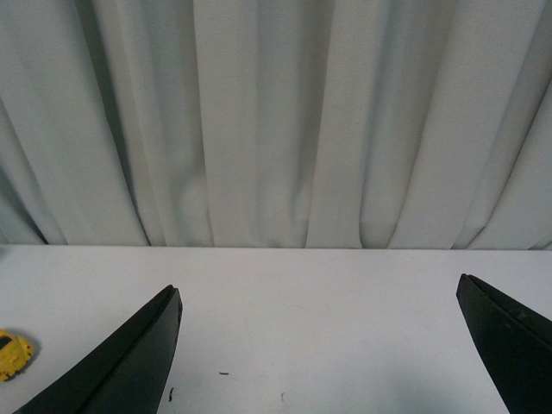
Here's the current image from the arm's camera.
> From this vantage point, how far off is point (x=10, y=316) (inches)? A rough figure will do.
Roughly 17 in
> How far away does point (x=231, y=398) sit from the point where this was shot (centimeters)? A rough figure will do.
Roughly 34 cm
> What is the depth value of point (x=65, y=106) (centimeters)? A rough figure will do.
Roughly 40 cm
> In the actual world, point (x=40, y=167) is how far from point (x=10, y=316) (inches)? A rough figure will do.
Roughly 8 in
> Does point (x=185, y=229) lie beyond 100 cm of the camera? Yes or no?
No
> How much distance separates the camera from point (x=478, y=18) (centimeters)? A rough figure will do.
Roughly 33 cm
